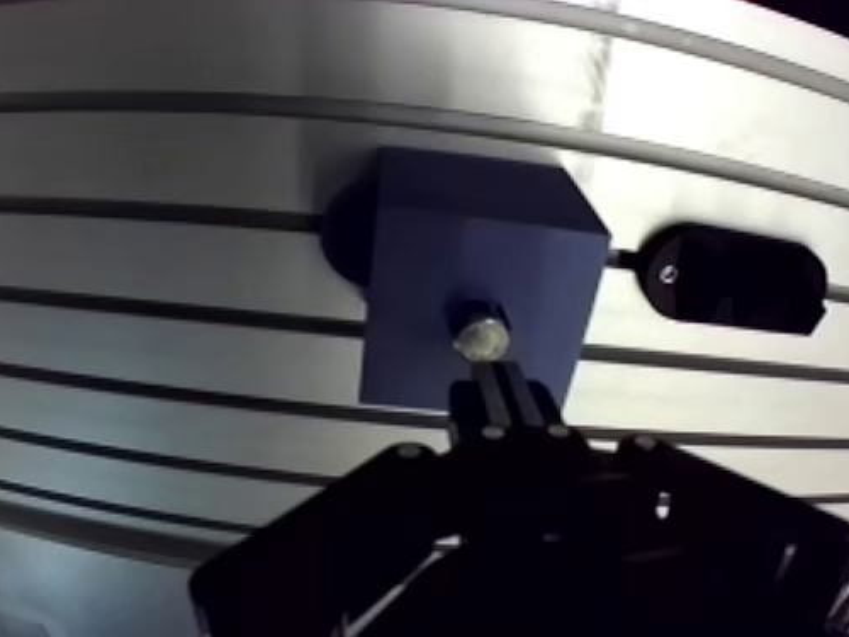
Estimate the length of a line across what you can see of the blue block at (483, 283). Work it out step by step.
Real size ≈ 7.3 cm
Edges: (370, 275), (595, 291)
Size in pixels = √((595 - 370)² + (291 - 275)²) = 226 px
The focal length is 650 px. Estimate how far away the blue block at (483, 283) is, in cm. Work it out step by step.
Distance = focal length × real size / size in pixels = 650 × 7.3 / 226 = 21.0 cm
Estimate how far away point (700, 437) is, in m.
0.329
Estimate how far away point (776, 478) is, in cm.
34.3
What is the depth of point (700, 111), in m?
0.235
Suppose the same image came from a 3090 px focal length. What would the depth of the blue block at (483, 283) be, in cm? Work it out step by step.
Distance = focal length × real size / size in pixels = 3090 × 7.3 / 226 = 99.8 cm
